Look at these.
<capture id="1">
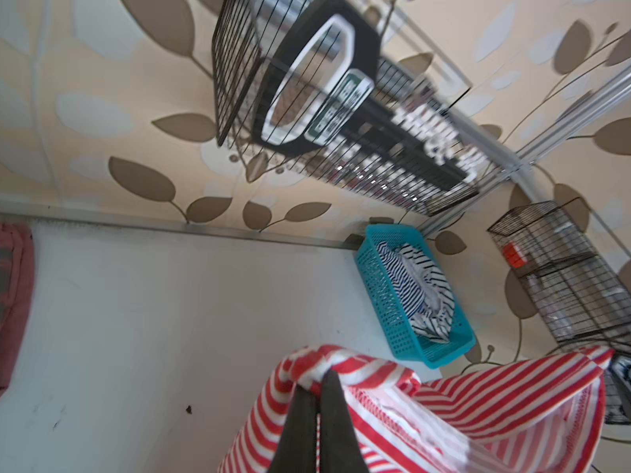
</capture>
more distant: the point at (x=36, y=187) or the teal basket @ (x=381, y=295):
The teal basket @ (x=381, y=295).
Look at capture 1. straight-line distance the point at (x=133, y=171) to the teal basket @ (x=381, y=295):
58 cm.
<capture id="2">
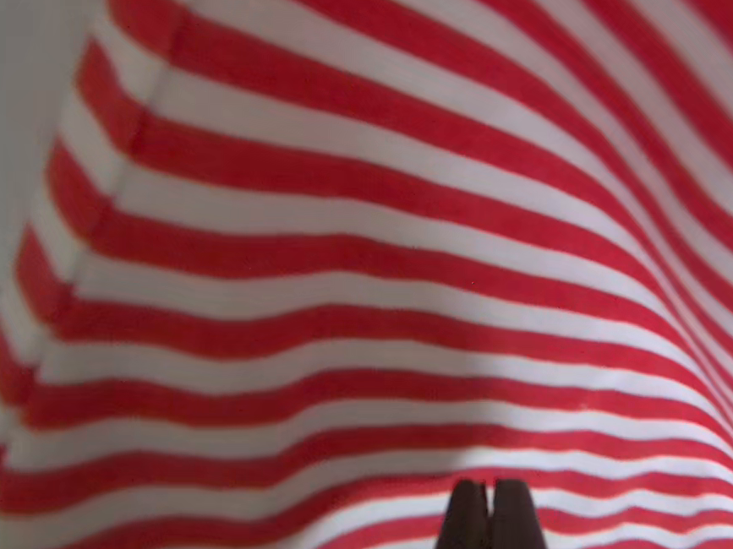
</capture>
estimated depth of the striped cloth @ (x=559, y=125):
8 cm.
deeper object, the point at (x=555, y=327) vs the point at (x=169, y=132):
The point at (x=555, y=327).
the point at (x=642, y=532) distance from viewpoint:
14 cm.
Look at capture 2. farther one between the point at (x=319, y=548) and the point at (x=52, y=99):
The point at (x=319, y=548).
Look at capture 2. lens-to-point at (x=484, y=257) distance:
9 cm.
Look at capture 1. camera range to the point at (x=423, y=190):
38 cm.
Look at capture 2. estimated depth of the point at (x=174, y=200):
7 cm.
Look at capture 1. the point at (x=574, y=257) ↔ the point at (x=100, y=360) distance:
86 cm.
